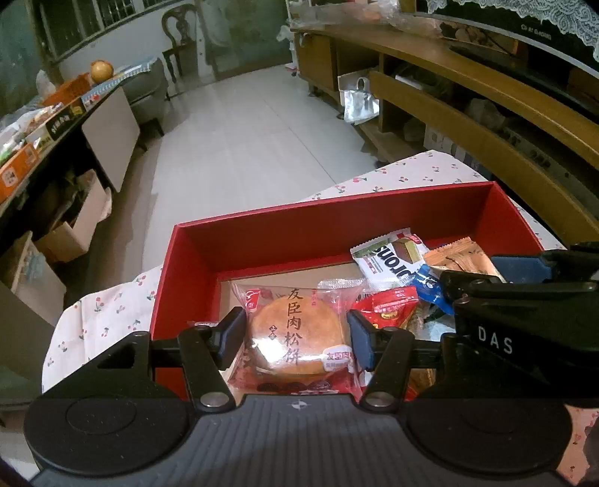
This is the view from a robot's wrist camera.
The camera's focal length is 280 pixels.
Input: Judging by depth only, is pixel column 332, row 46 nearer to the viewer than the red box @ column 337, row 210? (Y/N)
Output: N
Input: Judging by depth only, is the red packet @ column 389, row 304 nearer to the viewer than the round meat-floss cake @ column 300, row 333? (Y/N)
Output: N
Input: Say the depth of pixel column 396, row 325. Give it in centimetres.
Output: 14.9cm
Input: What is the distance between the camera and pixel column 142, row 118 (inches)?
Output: 44.8in
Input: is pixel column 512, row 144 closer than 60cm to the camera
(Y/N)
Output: Y
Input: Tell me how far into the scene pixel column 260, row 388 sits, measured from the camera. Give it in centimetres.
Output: 12.8cm
